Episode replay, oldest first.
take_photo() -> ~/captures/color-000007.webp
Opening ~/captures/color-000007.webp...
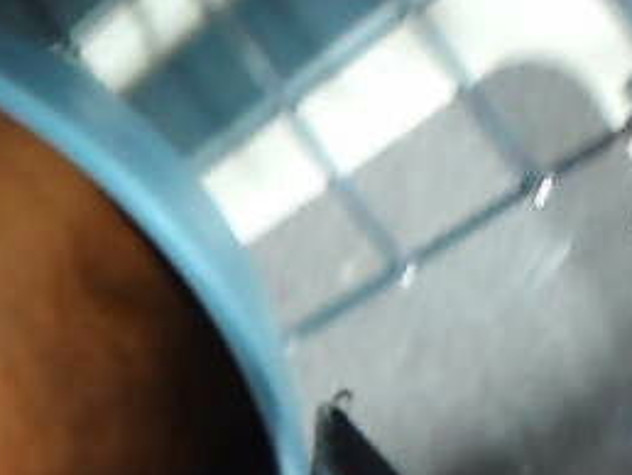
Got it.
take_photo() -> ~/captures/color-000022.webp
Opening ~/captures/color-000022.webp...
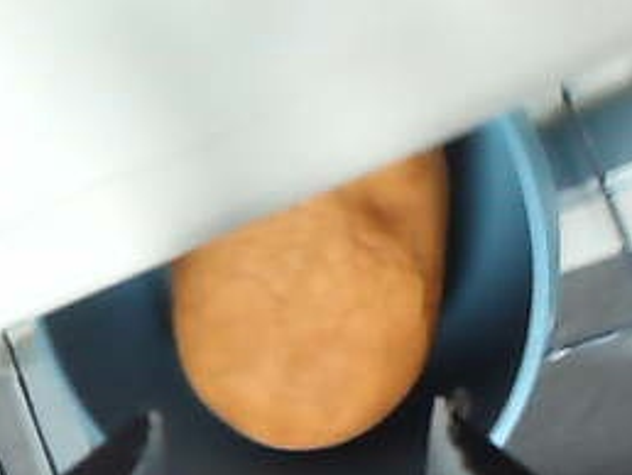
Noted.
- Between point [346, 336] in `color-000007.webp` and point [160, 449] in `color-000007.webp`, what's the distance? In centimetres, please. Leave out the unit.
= 13.4
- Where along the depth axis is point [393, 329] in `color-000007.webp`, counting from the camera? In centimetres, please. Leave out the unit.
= 24.6
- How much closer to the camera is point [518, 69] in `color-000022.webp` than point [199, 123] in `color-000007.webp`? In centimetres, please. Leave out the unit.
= 8.8
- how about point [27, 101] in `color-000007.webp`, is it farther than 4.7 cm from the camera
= Yes.
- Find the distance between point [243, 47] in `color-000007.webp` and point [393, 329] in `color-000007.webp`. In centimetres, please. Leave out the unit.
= 8.1
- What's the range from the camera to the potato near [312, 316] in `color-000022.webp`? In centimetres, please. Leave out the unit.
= 20.9
